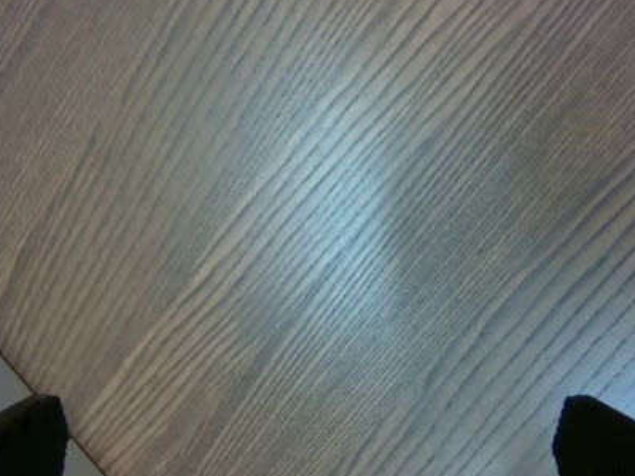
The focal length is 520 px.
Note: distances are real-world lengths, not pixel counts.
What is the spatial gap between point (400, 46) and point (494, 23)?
0.055 metres

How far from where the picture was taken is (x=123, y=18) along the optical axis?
1.145 feet

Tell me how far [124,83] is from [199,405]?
0.763 ft

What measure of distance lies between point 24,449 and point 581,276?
30.2 centimetres

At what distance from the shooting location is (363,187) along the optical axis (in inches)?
12.86

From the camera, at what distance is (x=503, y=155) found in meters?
0.307

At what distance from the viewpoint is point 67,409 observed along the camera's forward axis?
392 mm

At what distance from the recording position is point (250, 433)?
0.361 meters

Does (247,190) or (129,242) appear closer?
(247,190)

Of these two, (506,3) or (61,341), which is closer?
(506,3)

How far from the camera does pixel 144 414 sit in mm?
378

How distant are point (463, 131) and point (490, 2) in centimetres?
7.5

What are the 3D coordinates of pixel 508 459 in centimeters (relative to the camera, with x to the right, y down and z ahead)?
(11.9, 13.8, 32.5)

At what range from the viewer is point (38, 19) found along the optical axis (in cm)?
36.2

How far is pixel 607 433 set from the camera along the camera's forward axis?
8.0 centimetres

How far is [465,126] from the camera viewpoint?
310 mm

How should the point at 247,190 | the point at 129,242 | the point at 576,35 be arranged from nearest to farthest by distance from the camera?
the point at 576,35 → the point at 247,190 → the point at 129,242

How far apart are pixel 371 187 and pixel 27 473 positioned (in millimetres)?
266

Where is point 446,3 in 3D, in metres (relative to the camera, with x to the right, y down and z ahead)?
(0.076, -0.138, 0.305)

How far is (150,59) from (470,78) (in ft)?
0.689

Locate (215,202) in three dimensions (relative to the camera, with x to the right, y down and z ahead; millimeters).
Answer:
(-69, -24, 348)

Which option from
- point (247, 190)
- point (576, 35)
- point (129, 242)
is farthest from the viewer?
point (129, 242)
